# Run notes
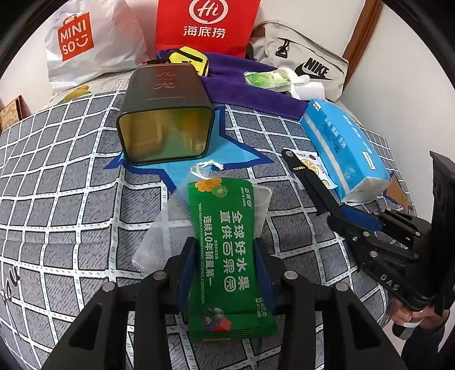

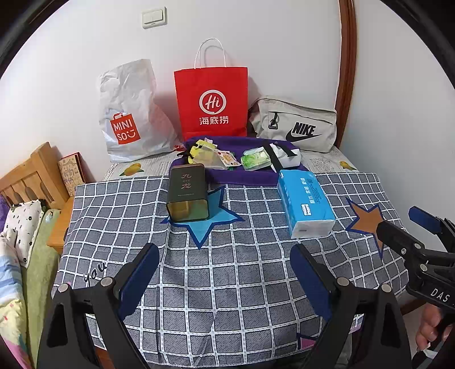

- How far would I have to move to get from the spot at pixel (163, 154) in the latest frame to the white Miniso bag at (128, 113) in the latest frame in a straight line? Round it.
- 20 centimetres
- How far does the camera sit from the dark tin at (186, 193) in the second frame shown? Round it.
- 33 centimetres
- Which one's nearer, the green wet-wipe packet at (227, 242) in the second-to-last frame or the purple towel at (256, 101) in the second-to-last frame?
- the green wet-wipe packet
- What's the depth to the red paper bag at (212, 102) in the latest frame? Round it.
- 50 centimetres
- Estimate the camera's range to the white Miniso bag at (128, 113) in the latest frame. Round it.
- 40 centimetres
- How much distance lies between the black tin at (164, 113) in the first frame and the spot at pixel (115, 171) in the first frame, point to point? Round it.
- 7 centimetres
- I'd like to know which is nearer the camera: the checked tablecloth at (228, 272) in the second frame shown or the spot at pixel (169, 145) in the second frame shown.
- the checked tablecloth at (228, 272) in the second frame shown
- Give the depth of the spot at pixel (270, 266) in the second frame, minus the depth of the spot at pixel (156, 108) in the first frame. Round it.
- 17 centimetres
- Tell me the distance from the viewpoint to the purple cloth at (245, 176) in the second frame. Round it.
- 42 centimetres
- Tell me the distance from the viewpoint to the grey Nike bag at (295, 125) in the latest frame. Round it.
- 53 centimetres
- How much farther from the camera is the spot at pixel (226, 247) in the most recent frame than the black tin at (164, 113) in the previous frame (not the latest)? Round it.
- 19 centimetres
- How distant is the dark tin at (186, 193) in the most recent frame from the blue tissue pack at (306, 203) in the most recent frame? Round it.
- 23 centimetres
